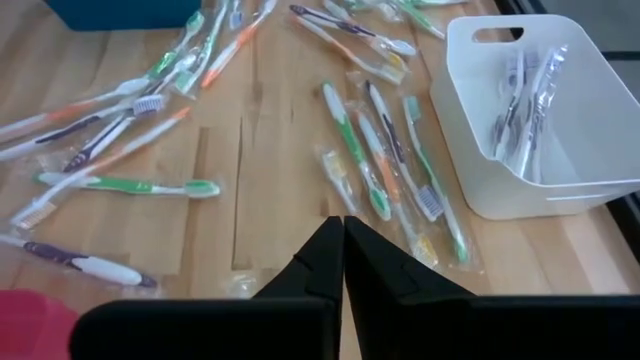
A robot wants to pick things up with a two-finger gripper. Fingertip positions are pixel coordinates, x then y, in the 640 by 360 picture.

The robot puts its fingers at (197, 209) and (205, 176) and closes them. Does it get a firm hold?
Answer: Yes

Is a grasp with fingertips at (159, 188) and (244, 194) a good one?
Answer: Yes

